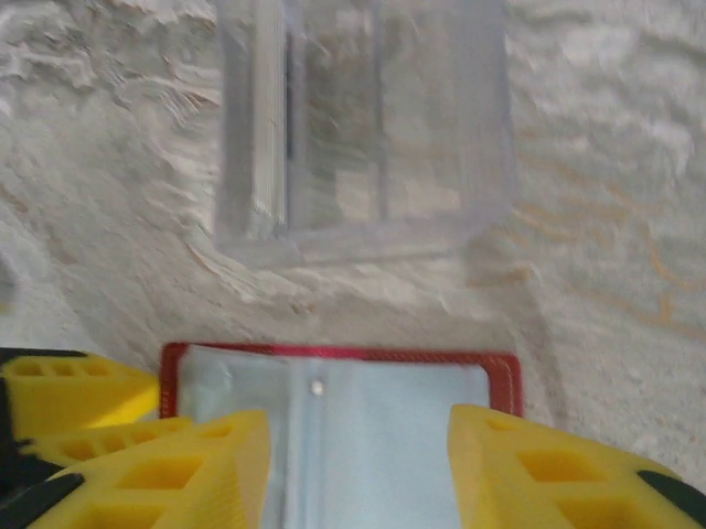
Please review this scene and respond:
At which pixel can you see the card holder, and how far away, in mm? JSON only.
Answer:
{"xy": [502, 375], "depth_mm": 154}

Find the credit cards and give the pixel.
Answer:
[270, 132]

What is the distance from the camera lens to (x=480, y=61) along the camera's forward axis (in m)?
0.168

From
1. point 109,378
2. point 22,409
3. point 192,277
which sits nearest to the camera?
point 22,409

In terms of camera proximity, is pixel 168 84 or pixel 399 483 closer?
pixel 399 483

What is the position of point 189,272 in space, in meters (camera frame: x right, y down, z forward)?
(-0.079, 0.004, 0.206)

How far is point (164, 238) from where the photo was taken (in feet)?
0.698

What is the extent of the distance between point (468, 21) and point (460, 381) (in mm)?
142

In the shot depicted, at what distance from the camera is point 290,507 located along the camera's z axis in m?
0.164

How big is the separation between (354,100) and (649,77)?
0.108 metres

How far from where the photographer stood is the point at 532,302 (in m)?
0.153

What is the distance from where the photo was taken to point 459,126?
168 mm

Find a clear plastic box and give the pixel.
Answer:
[441, 121]

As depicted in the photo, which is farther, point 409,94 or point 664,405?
point 409,94

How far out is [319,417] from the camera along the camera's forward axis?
0.567ft

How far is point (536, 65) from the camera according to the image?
16.1 cm

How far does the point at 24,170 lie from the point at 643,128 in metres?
0.315

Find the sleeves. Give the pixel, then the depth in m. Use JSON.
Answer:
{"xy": [375, 430], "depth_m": 0.166}

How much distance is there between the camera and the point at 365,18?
187mm

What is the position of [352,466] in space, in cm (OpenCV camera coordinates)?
(-0.1, 7.8, 16.6)

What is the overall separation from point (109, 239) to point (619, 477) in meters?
0.238
